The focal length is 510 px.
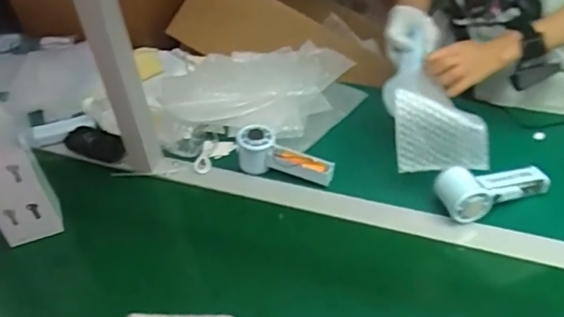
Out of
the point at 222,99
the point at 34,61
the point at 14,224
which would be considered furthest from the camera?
the point at 34,61

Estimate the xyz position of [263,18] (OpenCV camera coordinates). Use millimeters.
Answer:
(-39, -294, 1074)

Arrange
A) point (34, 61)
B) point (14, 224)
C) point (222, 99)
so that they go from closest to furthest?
point (14, 224) → point (222, 99) → point (34, 61)

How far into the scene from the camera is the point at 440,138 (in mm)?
713

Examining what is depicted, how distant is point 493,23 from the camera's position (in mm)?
854

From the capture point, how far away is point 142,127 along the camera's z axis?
0.859m

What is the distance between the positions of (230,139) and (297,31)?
38.3 cm

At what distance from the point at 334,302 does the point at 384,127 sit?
29.2cm

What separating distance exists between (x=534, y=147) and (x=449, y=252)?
0.844 feet

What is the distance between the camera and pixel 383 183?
802 mm

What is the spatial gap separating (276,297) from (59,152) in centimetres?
44.6

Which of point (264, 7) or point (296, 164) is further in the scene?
point (264, 7)

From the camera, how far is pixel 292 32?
1127 millimetres

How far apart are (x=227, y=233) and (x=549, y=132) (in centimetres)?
55.0

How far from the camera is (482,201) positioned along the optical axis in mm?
681

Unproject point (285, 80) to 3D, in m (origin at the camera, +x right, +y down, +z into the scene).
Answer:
(0.006, -0.132, 0.857)

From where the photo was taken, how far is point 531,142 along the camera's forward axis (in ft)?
2.706

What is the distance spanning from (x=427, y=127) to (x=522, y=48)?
0.199m

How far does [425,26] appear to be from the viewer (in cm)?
83.8

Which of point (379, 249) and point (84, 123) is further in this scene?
point (84, 123)

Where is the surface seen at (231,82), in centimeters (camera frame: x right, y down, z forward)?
(-8.6, -13.0, 87.0)

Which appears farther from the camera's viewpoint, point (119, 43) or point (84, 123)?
point (119, 43)

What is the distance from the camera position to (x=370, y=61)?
1.391m
